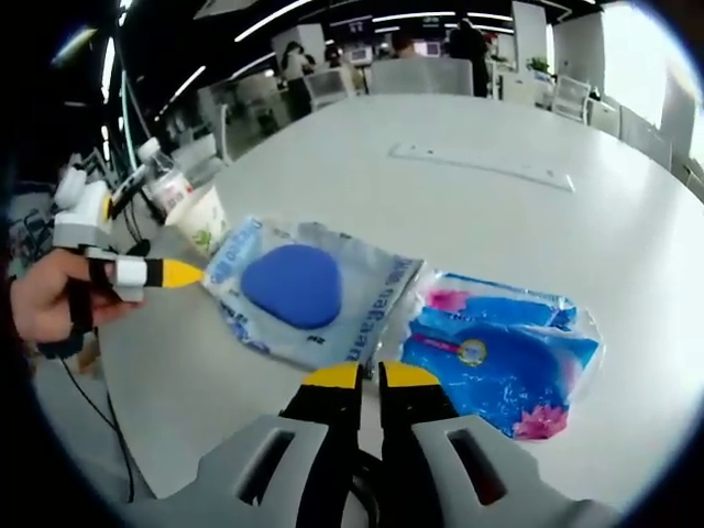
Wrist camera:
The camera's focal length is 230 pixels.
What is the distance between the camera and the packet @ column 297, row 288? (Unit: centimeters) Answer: 18.8 cm
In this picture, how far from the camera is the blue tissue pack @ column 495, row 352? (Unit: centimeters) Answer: 11.9 cm
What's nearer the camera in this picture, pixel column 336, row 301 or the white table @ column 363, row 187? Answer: pixel column 336, row 301
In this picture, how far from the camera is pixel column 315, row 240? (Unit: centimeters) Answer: 22.3 cm
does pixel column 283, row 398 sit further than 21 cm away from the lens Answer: no
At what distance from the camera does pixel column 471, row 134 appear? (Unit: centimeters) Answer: 36.7 cm
